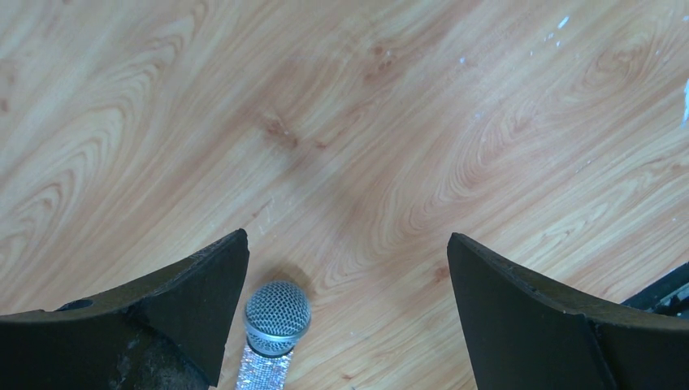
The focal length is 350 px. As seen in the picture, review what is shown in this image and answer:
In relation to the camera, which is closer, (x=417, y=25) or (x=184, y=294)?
(x=184, y=294)

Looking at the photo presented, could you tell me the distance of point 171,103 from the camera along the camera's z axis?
259 millimetres

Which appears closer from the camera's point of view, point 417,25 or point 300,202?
point 417,25

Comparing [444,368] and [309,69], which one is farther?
[444,368]

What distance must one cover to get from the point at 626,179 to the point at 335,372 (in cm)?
28.3

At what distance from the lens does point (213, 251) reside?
0.12m

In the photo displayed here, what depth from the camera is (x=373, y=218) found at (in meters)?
0.28

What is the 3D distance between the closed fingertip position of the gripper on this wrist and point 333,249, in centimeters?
13.7

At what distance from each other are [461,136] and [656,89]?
5.40 inches

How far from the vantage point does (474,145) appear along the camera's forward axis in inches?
10.16

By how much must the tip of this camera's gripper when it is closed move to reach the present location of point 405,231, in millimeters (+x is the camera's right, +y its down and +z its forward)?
(45, 8, 128)

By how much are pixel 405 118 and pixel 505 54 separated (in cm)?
8.0

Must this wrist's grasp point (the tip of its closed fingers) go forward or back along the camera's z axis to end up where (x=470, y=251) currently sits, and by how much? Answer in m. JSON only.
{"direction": "back", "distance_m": 0.026}

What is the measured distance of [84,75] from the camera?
0.840 ft

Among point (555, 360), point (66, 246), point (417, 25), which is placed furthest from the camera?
point (66, 246)

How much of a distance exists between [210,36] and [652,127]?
32.2 cm

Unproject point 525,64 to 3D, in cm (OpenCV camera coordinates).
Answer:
(12.1, -9.3, 24.3)

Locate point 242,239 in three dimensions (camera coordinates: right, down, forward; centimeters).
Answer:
(-4.4, 1.7, 14.2)

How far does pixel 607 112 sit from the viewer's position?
0.25m

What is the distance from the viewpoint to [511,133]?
0.26m

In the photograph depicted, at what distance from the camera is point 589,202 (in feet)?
0.87

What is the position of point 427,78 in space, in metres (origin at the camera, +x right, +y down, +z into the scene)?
(0.054, -0.085, 0.248)

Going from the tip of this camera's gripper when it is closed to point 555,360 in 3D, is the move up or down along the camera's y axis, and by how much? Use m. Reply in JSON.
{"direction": "down", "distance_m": 0.017}

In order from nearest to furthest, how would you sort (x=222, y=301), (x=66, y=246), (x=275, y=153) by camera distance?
(x=222, y=301) → (x=275, y=153) → (x=66, y=246)

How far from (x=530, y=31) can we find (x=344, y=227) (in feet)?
0.63

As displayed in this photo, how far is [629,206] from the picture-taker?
0.27 metres

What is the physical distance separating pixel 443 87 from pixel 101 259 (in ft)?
1.01
